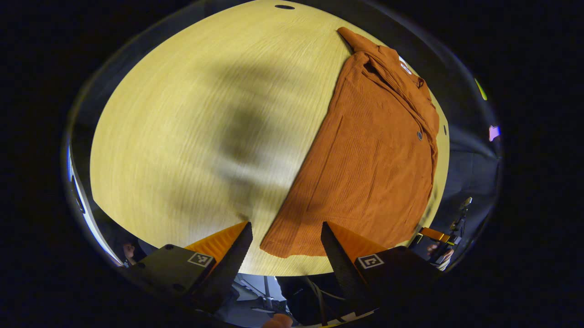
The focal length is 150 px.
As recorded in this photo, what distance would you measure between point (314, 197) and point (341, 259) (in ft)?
0.36

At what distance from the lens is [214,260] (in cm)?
6.5

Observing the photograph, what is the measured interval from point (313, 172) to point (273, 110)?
0.329ft

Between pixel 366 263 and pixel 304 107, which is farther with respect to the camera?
pixel 304 107

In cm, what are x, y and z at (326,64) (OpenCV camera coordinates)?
(5.9, -18.9, 17.0)

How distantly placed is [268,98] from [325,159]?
4.49 inches

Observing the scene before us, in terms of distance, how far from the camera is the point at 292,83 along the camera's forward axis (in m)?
0.16

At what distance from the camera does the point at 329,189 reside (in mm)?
187

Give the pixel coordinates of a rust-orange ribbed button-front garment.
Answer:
(378, 159)

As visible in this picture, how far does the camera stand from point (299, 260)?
0.20 meters

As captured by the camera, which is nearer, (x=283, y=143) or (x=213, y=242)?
(x=213, y=242)

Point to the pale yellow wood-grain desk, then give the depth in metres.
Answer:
(196,136), 0.140 metres

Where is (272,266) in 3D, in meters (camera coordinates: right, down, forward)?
(-0.030, 0.191, 0.194)

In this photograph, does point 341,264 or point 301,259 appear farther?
point 301,259

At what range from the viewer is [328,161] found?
18.4 centimetres

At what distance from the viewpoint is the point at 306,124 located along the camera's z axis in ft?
0.57

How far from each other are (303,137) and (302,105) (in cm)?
4.9

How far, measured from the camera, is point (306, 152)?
178 mm

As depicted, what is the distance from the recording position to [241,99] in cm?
14.8
